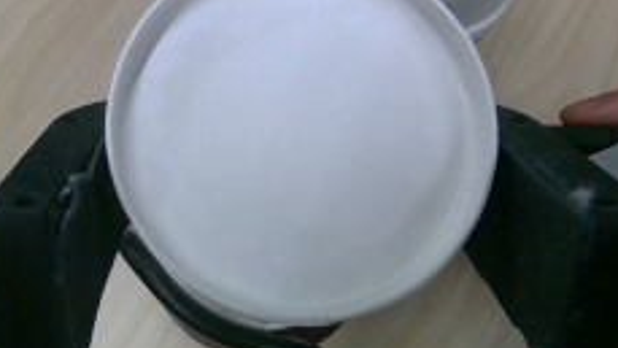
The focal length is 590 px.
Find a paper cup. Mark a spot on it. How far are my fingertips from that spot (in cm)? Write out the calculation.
Where the fingertips would meet: at (282, 144), depth ≈ 11.4 cm
Paper cup: at (295, 128), depth ≈ 8.4 cm
Forward = object depth - fingertip depth = 8.4 - 11.4 = -3.0 cm
Right of the fingertips ≈ -0.1 cm
Down from the fingertips ≈ -0.4 cm
Total distance = sqrt(forward^2 + right^2 + down^2) = sqrt((-3.0)^2 + (-0.1)^2 + (-0.4)^2) = 3.0 cm
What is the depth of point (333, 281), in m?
0.079
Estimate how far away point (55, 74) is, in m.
0.325
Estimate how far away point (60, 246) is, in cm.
7.2
